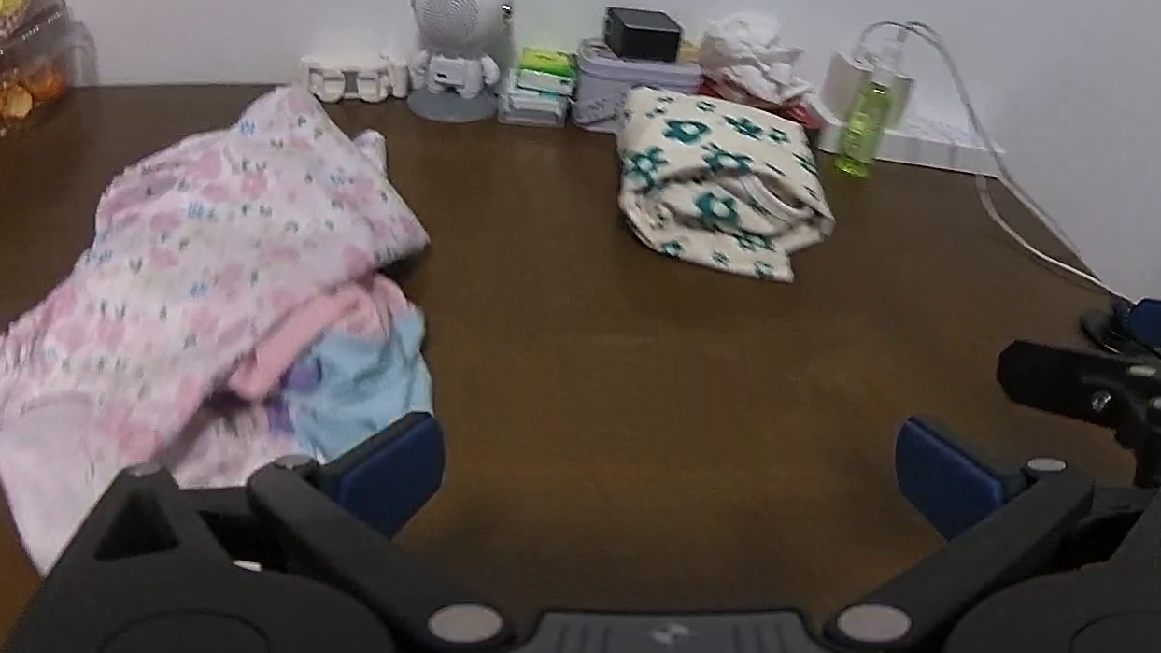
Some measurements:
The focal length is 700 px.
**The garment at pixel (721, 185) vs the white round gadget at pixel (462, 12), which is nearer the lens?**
the garment

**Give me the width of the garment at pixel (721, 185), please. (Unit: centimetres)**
13.6 centimetres

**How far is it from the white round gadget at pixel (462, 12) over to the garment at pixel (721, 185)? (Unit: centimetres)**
25.9 centimetres

